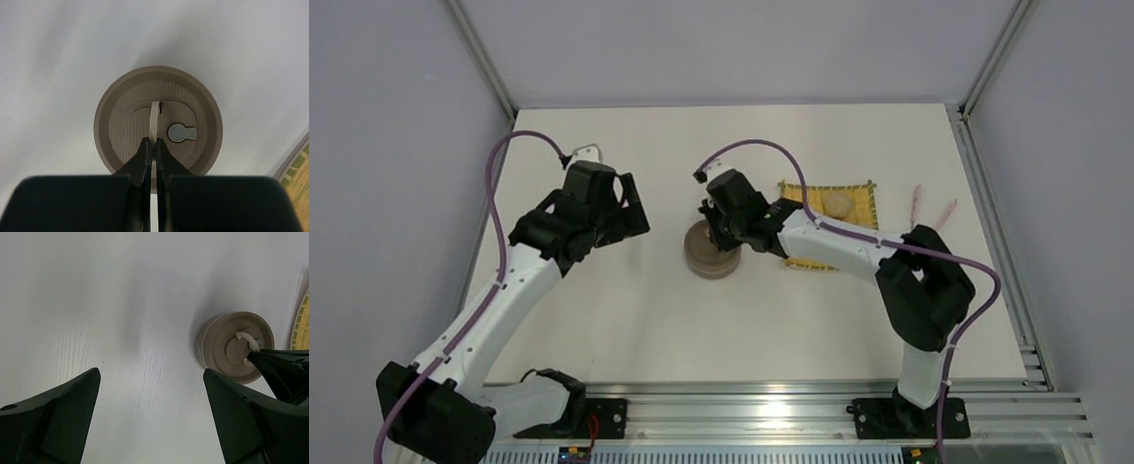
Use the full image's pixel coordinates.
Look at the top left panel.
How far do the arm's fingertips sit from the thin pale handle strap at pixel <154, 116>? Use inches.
The gap is 0.8 inches.
